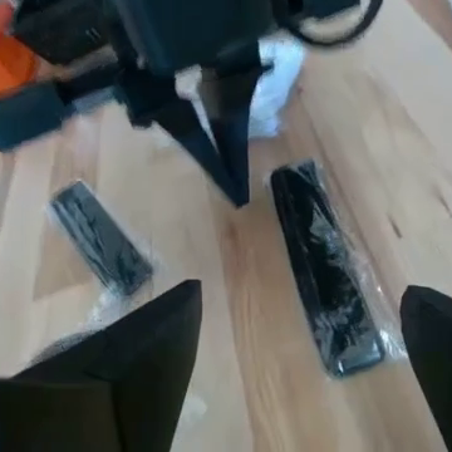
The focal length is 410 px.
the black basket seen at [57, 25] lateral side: left
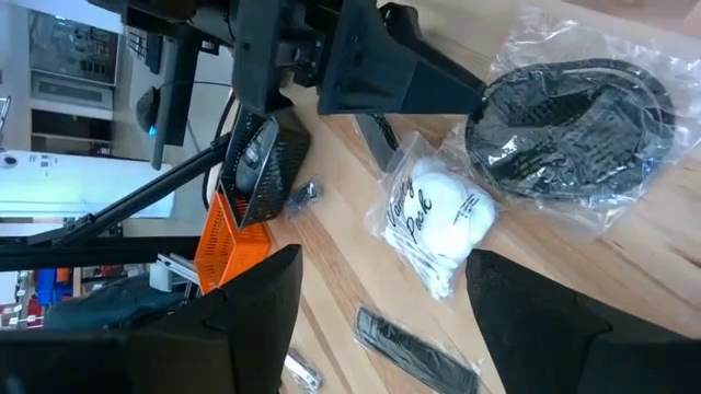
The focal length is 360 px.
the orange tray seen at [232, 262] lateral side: left
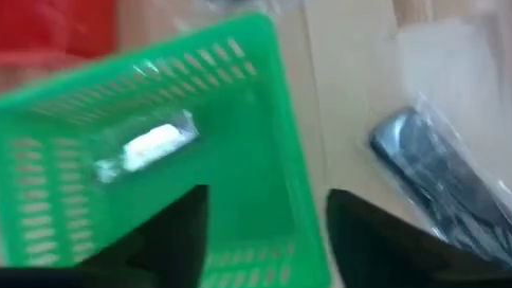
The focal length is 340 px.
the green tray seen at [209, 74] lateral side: left
